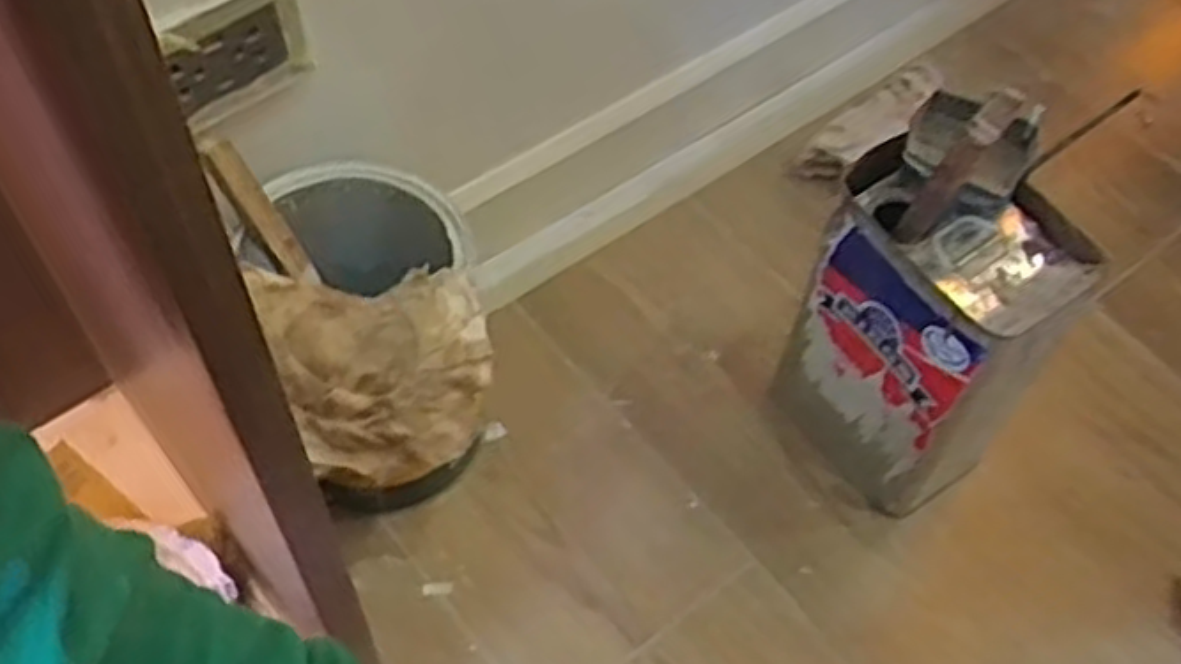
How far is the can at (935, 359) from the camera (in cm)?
80.9
